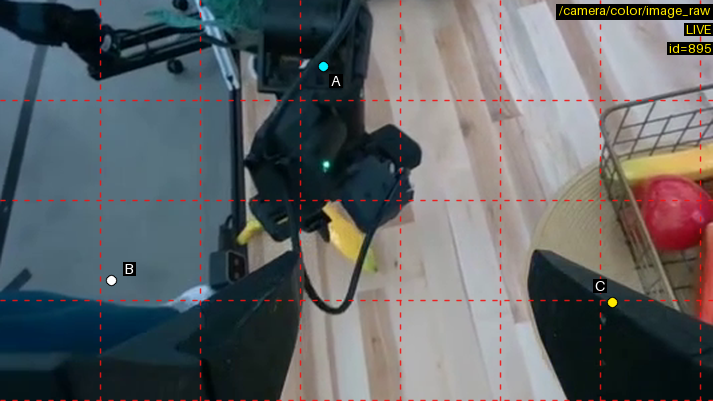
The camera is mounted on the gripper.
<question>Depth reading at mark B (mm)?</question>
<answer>1678 mm.</answer>
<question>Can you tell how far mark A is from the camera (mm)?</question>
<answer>314 mm.</answer>
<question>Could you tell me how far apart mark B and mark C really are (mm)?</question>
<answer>1905 mm.</answer>
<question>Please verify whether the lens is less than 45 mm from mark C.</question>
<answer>Nope.</answer>
